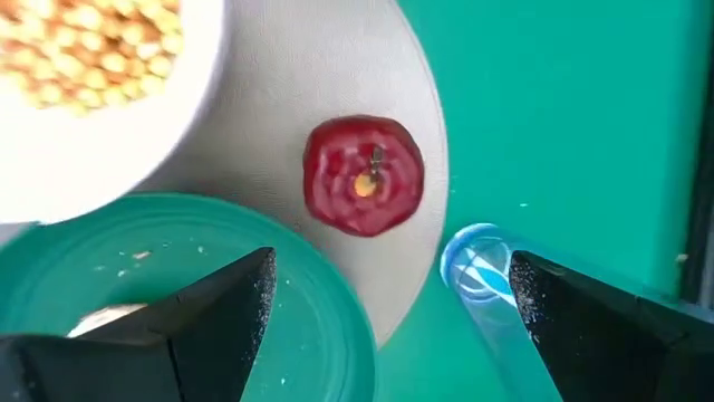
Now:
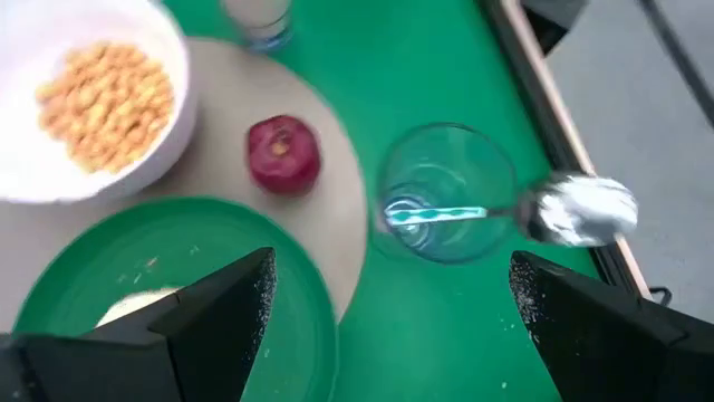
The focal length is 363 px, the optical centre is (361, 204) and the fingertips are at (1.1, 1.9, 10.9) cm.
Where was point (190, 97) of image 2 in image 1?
[225, 43]
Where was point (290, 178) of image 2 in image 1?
[370, 235]
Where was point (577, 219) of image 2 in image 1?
out of view
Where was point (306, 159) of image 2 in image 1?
[401, 210]
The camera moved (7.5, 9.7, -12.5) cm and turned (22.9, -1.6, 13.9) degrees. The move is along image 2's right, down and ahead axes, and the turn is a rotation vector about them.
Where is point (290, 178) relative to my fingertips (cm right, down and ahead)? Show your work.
Match in image 1: (370, 235)
Lens distortion: small
Corrected for the turn = (370, 235) rotated by (-22.9, 1.6, -13.9) degrees = (409, 389)
Disparity in y = 389 - 178 = 211 px
Pixels from centre = 389 - 204 = 185 px
Depth = (focal length * move down - pixels from centre * move ahead) / disparity = (363 * 9.7 - 185 * (-12.5)) / 211 = (3521.1 - (-2312.5)) / 211 = 5833.6 / 211 = 27.6 cm
Right of the camera = (x - centre x) * depth / focal length = (290 - 361) * 27.6 / 363 = -5.4 cm
Down from the camera = (y - centre y) * depth / focal length = (178 - 204) * 27.6 / 363 = -2.0 cm
From the fingertips = (right, down, depth) - fingertips = (-5.4, -2.0, 27.6) - (1.1, 1.9, 10.9) = (-6.5, -3.9, 16.7) cm
Is that point where the fingertips would close? no
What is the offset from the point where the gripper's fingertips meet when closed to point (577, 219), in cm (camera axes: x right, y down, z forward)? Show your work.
Match in image 1: out of view, so can't triangulate
Depth: about 19.8 cm
Right of the camera = (x - centre x) * depth / focal length = (577 - 361) * 19.8 / 363 = 11.8 cm
Down from the camera = (y - centre y) * depth / focal length = (219 - 204) * 19.8 / 363 = 0.8 cm
From the fingertips = (right, down, depth) - fingertips = (11.8, 0.8, 19.8) - (1.1, 1.9, 10.9) = (10.7, -1.1, 8.9) cm
Is that point where the fingertips would close? no
